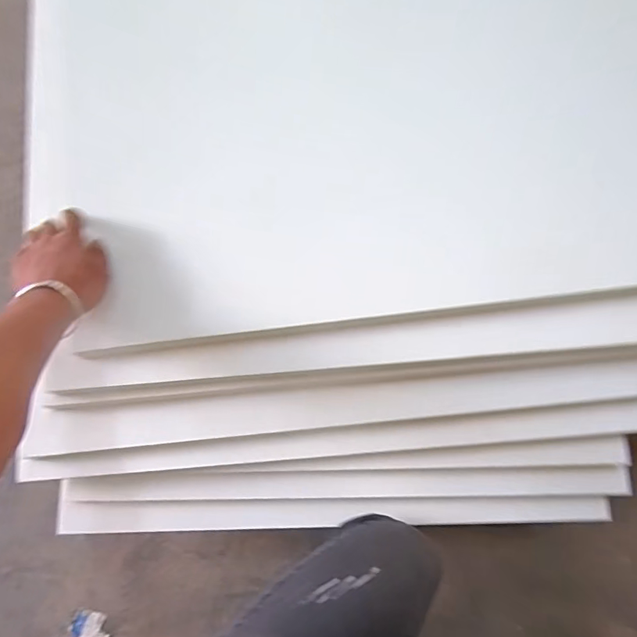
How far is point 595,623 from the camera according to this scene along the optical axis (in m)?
0.69

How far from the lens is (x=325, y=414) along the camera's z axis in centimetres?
70.4

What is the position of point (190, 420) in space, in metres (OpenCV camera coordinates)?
(-0.185, 0.155, 0.648)

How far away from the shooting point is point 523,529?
0.75 m

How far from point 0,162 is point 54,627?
2.905 feet

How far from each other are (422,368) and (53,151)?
0.59m

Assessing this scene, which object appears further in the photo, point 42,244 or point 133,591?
point 133,591

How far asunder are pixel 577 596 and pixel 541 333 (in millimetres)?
456

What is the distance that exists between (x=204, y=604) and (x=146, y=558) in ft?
0.40

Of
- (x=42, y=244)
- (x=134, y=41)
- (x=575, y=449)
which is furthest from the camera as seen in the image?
(x=134, y=41)

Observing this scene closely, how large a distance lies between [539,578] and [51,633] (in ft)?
2.63

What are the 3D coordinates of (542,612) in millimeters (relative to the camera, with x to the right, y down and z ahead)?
(373, 493, 691)

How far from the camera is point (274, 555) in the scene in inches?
27.81

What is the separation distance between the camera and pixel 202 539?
716 millimetres

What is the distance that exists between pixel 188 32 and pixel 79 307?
47.5 centimetres

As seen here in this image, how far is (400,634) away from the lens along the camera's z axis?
0.48m

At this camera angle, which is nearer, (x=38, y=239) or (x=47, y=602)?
(x=38, y=239)

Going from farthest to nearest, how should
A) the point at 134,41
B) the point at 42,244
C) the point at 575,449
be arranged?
the point at 134,41 > the point at 575,449 > the point at 42,244

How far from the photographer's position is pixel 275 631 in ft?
1.43

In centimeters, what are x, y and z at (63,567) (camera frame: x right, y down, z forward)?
(-41.6, 41.0, 68.7)

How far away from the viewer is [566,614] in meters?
0.69

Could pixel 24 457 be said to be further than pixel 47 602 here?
No

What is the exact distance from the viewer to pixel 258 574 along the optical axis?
0.70 m
